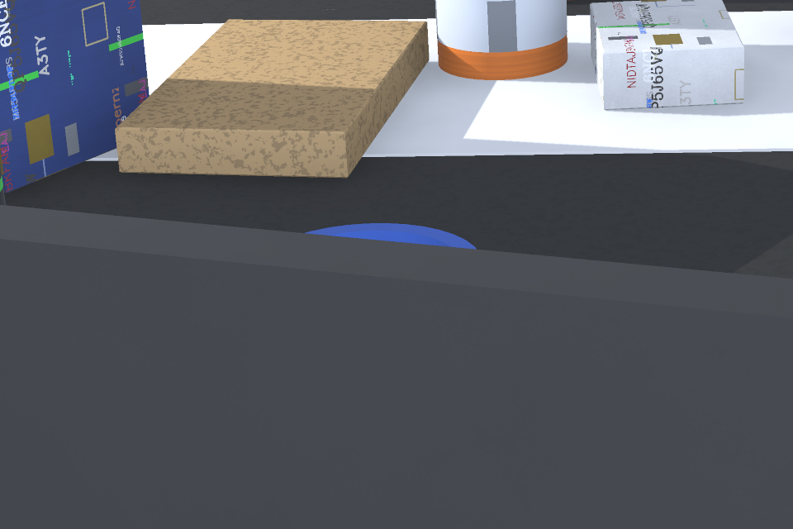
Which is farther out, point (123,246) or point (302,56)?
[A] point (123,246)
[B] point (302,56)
B
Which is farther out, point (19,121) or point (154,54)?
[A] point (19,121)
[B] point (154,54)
B
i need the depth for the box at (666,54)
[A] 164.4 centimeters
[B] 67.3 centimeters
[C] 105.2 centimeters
C
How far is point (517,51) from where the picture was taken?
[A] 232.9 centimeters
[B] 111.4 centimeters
B
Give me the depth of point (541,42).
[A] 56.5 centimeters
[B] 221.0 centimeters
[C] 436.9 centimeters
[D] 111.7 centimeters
D
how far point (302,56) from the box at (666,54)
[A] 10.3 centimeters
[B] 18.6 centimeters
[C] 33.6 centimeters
B
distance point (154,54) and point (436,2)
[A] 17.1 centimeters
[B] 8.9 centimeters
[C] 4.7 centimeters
A
